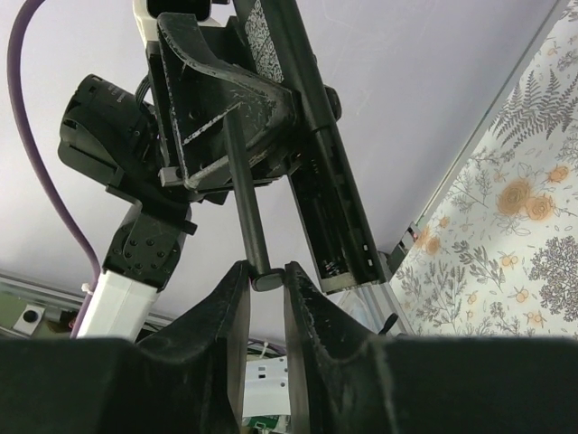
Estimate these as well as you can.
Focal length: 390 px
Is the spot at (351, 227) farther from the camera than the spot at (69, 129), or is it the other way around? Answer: spot at (69, 129)
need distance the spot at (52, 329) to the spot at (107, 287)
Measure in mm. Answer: 545
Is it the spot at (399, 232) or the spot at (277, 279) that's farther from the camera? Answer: spot at (399, 232)
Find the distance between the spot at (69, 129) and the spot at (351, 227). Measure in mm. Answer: 229
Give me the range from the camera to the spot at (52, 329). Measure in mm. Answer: 754
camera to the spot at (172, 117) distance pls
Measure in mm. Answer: 217
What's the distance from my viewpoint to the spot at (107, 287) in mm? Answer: 339
